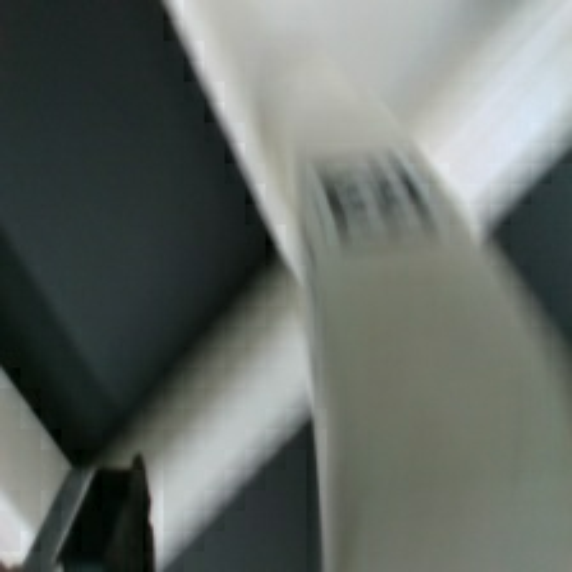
### Roughly how far is the surface at <177, 47> from the surface at <315, 468> in the actual scene in cm?
14.3 centimetres

### From this vantage point, how far off is the surface at <177, 47> in cm?
16.0 centimetres

### nearer the camera? the surface at <14, 427> or the surface at <448, 39>
the surface at <448, 39>

### In this picture, how far from the camera is the surface at <494, 149> in cm?
15.3 centimetres

### Which is the closer of the two, the surface at <315, 468> or the surface at <256, 90>?
the surface at <256, 90>

### I want to know how far the surface at <545, 31> is from the camera. (Unit: cm)
16.5 centimetres

### What is the direct line distance between the surface at <448, 39> and the surface at <545, 31> in cm?
4.0 centimetres

